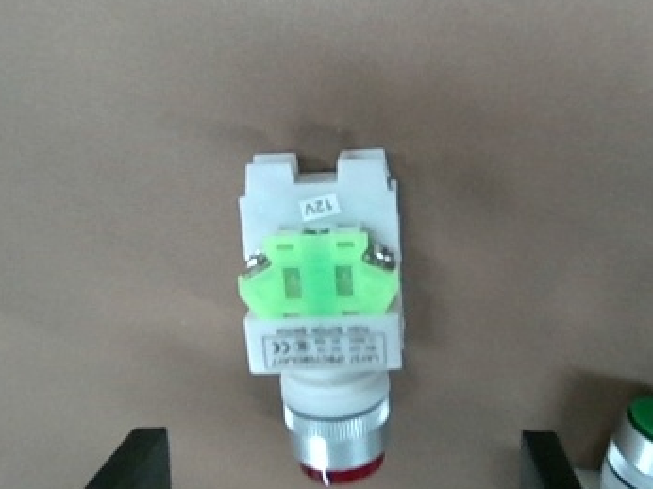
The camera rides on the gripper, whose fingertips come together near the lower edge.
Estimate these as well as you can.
tip-to-green connector located at (304, 274) offset: left by 0.010 m, up by 0.045 m, forward by 0.013 m
